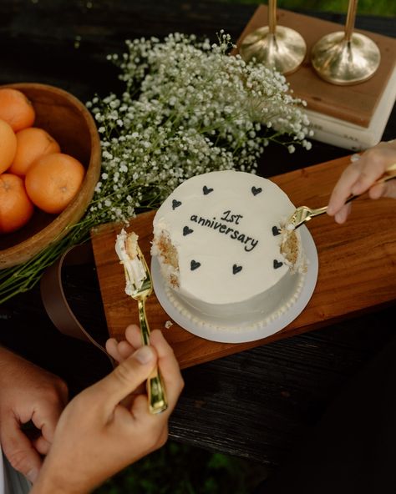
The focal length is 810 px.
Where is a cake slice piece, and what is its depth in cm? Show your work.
Pixel: (130, 260)
Opposite edges: (123, 229), (135, 290)
Apparent size = √((135 - 123)² + (290 - 229)²) = 62 px
Actual size ≈ 7.2 cm
Distance from the camera = focal length × actual size / apparent size = 810 × 7.2 / 62 = 94.1 cm
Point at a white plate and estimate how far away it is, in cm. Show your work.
Pixel: (243, 327)
Opposite edges: (175, 320), (313, 289)
Apparent size = √((313 - 175)² + (320 - 289)²) = 141 px
Actual size ≈ 16.5 cm
Distance from the camera = focal length × actual size / apparent size = 810 × 16.5 / 141 = 94.8 cm
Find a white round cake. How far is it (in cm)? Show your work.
Pixel: (228, 249)
Opposite edges: (186, 180), (273, 319)
Apparent size = √((273 - 186)² + (319 - 180)²) = 164 px
Actual size ≈ 18.4 cm
Distance from the camera = focal length × actual size / apparent size = 810 × 18.4 / 164 = 90.9 cm
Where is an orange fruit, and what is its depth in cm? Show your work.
Pixel: (53, 181)
Opposite edges: (36, 205), (73, 158)
Apparent size = √((73 - 36)² + (205 - 158)²) = 60 px
Actual size ≈ 7.2 cm
Distance from the camera = focal length × actual size / apparent size = 810 × 7.2 / 60 = 97.2 cm
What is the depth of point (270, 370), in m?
0.959
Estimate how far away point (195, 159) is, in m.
1.075
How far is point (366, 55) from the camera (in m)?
1.084
